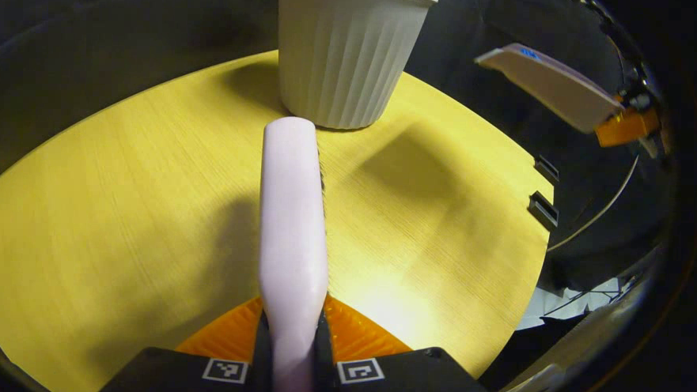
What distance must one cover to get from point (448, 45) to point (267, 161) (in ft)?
3.064

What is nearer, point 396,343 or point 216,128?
point 396,343

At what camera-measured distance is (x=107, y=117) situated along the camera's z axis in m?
0.242

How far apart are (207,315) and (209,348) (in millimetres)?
125

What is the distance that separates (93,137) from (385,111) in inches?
19.07

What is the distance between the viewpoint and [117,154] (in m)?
0.224

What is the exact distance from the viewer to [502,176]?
1.368 ft

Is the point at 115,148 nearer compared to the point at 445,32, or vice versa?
the point at 115,148

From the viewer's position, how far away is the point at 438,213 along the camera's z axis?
0.319 metres

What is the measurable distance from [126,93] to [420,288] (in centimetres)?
52.7

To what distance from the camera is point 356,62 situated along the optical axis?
25.8 cm

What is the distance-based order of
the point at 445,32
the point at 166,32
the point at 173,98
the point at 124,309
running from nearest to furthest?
the point at 124,309 < the point at 166,32 < the point at 173,98 < the point at 445,32

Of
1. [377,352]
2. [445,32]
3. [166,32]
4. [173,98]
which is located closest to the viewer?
[377,352]

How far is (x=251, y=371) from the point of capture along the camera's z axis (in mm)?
67

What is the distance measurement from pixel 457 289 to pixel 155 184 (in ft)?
1.243

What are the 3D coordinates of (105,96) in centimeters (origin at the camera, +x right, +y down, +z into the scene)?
(-36.6, -17.8, 22.6)

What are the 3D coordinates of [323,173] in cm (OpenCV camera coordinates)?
(-2.9, -3.1, 30.4)

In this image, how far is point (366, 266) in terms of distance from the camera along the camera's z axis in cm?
25.0

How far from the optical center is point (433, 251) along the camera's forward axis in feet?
0.932

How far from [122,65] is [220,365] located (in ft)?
1.414

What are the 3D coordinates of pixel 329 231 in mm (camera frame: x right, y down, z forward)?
(-19, 43, 261)

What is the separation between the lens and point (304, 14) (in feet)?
0.678

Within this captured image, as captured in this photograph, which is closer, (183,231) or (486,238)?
(183,231)
